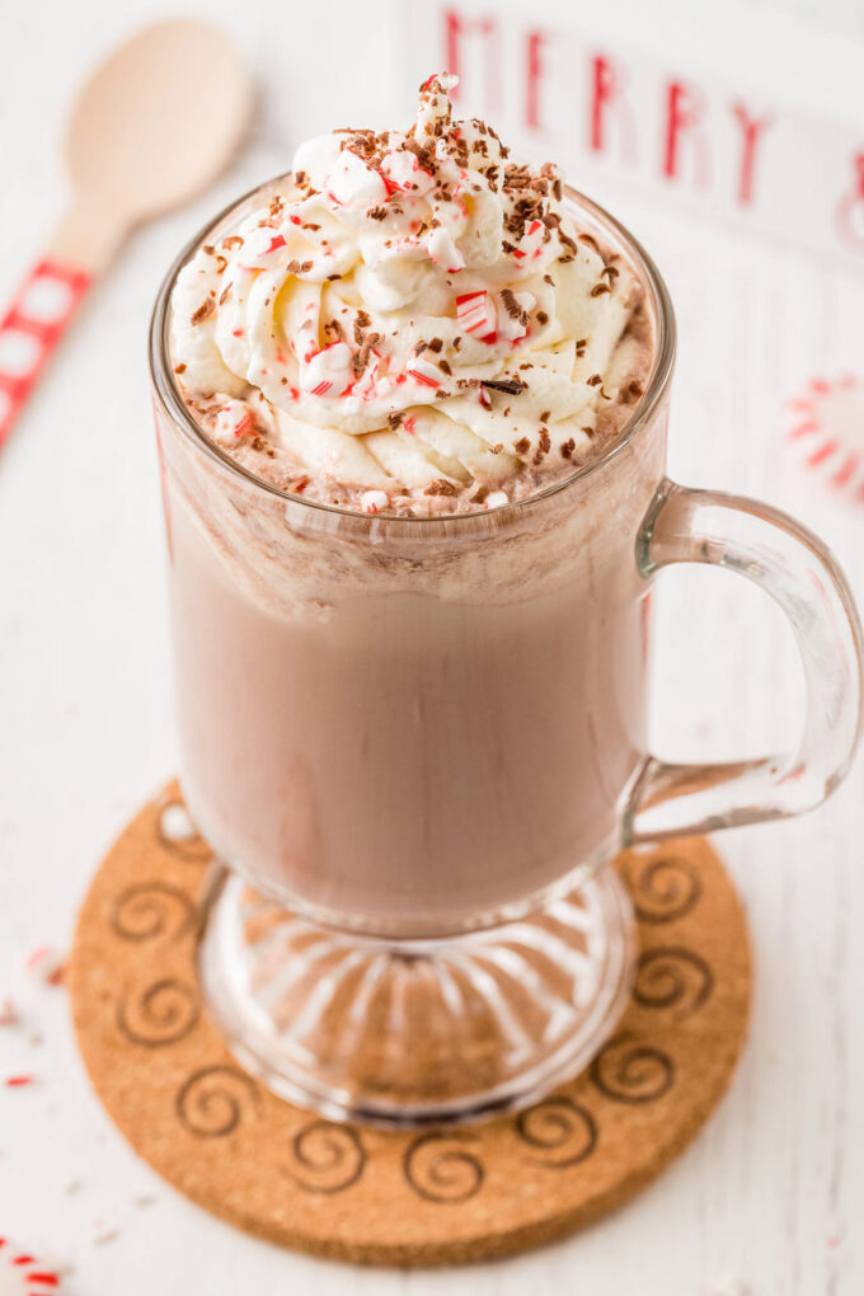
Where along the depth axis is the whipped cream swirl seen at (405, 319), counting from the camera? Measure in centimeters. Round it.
35 centimeters.

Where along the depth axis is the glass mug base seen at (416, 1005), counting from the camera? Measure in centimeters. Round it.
44 centimeters.

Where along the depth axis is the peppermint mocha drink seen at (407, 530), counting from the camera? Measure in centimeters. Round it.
34 centimeters.

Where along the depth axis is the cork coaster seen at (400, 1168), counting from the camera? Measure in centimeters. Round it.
41 centimeters.

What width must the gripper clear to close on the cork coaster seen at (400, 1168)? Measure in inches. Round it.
4 inches.

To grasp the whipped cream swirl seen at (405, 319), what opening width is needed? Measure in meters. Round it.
0.06 meters.

